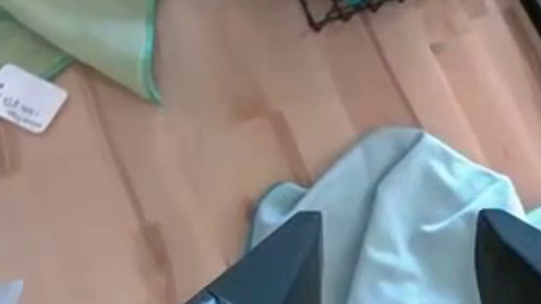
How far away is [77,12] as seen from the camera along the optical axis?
458 millimetres

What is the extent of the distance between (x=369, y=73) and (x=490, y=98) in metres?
0.099

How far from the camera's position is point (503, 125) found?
1.546ft

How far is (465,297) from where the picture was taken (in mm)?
399

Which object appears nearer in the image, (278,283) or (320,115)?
(278,283)

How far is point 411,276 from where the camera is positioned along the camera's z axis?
0.407 meters

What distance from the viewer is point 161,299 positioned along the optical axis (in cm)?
42.1

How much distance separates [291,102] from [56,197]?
0.174m

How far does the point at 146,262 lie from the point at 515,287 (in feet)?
1.193

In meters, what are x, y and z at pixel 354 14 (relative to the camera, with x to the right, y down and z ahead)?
(0.069, -0.111, 0.494)

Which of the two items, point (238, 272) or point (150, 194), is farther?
point (150, 194)

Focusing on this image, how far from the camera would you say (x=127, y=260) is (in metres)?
0.427

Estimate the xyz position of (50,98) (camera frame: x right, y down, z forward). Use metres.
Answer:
(-0.150, -0.037, 0.455)

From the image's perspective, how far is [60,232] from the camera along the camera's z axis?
431 mm

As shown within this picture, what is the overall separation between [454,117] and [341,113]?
8.9 cm

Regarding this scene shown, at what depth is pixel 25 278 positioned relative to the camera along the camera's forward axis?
1.382ft

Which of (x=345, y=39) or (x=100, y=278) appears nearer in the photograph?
(x=100, y=278)
